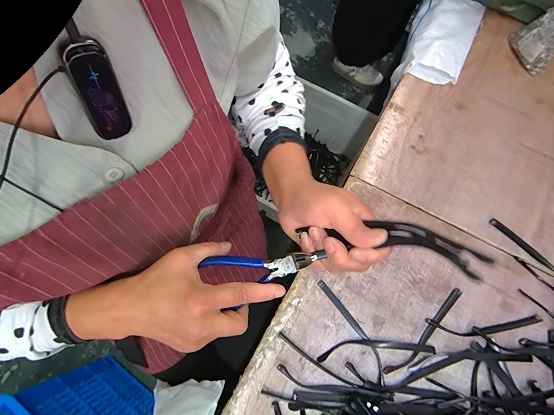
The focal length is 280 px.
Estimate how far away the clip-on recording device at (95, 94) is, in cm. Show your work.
Edge pixels: (68, 38), (116, 138)
Actual span ≈ 7.3 cm
Apparent span = √((116 - 68)² + (138 - 38)²) = 111 px
Distance from the camera = focal length · actual span / apparent span = 280 · 7.3 / 111 = 18.4 cm
